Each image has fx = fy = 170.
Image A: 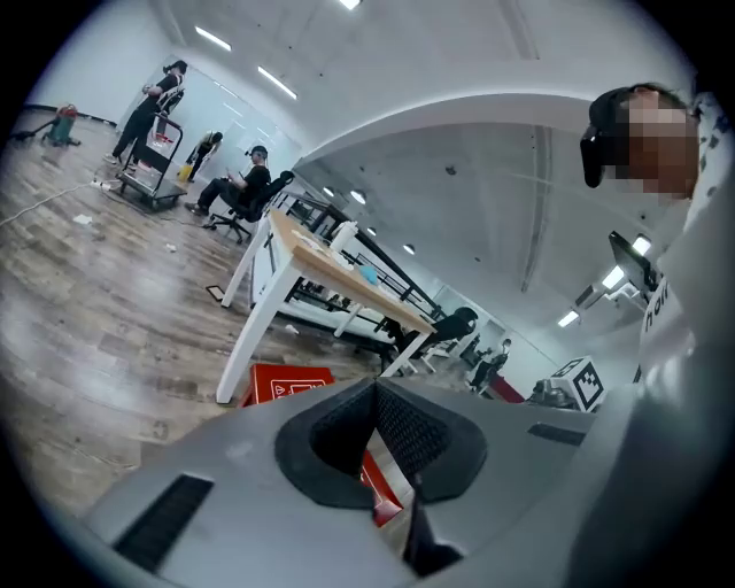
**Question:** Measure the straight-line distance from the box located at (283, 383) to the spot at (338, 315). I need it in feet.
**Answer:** I'd say 5.9ft.

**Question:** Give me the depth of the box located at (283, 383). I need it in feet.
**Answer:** That's 1.0ft.

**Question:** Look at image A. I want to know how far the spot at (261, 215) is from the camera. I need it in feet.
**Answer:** Close to 6.7ft.

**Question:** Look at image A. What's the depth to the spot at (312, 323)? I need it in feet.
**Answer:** I'd say 5.3ft.

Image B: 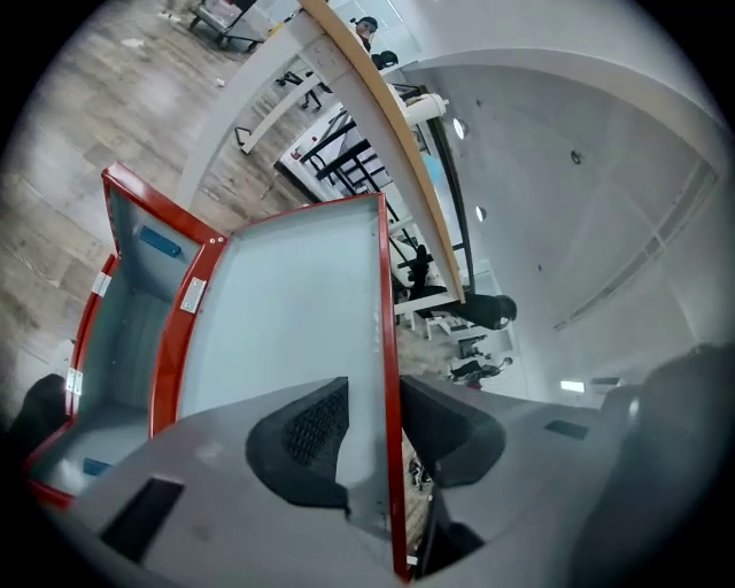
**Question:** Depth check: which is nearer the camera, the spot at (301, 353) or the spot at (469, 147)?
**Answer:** The nearer one is the spot at (301, 353).

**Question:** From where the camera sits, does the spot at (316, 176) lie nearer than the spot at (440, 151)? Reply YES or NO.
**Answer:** NO

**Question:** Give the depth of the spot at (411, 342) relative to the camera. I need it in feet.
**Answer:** The depth is 7.1ft.

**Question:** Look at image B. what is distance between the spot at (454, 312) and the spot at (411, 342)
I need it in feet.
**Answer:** They're about 3.6ft apart.

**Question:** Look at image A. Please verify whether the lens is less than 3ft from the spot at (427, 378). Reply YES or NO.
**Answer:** NO

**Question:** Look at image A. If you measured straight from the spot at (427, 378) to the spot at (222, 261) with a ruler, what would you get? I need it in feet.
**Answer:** The distance is about 10.3ft.

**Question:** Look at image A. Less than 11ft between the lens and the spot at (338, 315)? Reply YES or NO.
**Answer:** YES

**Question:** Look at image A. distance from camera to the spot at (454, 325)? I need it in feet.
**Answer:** 4.5ft, roughly.

